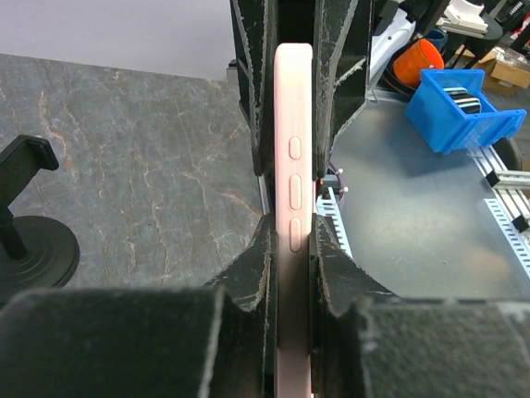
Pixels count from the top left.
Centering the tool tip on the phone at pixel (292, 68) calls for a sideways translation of 1 millimeter to the left.
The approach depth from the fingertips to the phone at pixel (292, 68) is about 17 millimeters.
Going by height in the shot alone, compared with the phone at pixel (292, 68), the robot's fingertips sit lower.
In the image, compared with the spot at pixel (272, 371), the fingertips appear higher.
